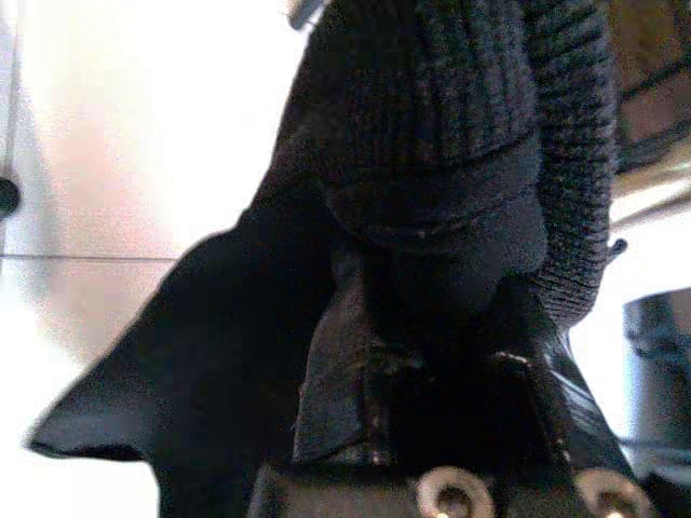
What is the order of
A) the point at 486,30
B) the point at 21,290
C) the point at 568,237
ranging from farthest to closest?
1. the point at 21,290
2. the point at 568,237
3. the point at 486,30

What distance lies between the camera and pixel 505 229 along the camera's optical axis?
0.061 meters

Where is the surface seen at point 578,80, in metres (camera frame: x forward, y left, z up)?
(0.060, -0.033, 0.024)

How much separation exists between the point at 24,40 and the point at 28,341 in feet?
1.554

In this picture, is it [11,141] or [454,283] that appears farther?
[11,141]

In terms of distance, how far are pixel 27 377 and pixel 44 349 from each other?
1.54 inches

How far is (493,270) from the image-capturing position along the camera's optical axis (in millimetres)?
63

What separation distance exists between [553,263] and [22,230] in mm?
726

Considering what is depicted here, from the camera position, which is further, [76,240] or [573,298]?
[76,240]

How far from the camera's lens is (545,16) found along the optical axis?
0.186ft

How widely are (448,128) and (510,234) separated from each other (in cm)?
1.8

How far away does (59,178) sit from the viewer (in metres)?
0.646

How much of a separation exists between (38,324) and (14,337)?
0.030 meters

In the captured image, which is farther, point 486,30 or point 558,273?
point 558,273

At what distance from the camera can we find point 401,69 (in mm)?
55

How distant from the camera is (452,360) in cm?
6.2

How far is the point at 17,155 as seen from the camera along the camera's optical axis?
62.7 cm

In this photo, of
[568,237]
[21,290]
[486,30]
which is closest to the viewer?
[486,30]

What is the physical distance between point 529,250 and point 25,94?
82.1 cm

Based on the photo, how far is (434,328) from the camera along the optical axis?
64 millimetres

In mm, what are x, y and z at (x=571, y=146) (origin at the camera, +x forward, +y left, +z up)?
(64, -34, 16)

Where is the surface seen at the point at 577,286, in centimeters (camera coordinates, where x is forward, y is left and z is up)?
(8.3, -4.5, -0.7)

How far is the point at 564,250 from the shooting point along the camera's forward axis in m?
0.077
